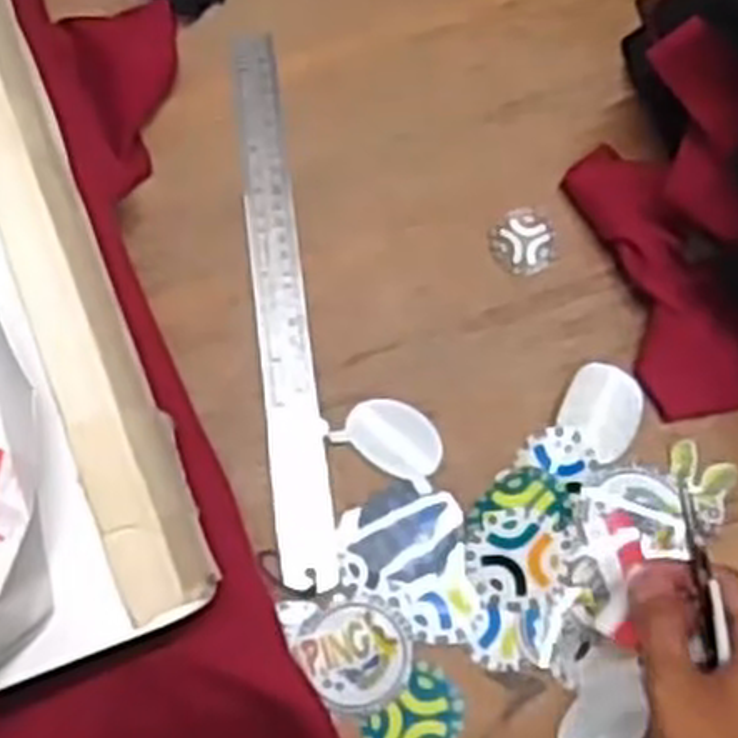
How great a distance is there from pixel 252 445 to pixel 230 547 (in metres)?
0.103

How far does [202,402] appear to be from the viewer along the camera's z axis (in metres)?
0.702

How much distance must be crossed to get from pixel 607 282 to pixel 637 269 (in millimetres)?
25

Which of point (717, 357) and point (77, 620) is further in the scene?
point (717, 357)

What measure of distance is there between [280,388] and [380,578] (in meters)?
0.118

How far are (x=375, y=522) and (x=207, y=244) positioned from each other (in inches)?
7.35

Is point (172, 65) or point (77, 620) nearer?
point (77, 620)

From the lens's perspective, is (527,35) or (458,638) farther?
(527,35)

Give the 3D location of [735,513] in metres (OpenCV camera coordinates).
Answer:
(0.198, 0.078, 0.696)

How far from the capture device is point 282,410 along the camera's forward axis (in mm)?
699

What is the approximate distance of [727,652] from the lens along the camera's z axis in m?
0.587

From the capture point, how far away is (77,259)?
1.787ft

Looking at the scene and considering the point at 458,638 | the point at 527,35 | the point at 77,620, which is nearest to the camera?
the point at 77,620

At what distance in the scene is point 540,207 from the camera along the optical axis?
2.378 ft

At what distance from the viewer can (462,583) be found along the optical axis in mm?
680

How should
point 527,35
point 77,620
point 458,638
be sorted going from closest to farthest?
point 77,620, point 458,638, point 527,35

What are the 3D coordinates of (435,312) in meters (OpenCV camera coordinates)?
(0.038, -0.032, 0.713)

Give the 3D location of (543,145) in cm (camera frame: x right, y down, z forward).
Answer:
(10.2, -13.0, 73.2)

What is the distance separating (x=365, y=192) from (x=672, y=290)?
7.05 inches

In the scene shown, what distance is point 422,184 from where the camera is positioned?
72.4 cm

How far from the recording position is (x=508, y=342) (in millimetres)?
713

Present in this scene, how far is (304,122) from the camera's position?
728 millimetres

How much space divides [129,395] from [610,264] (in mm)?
308
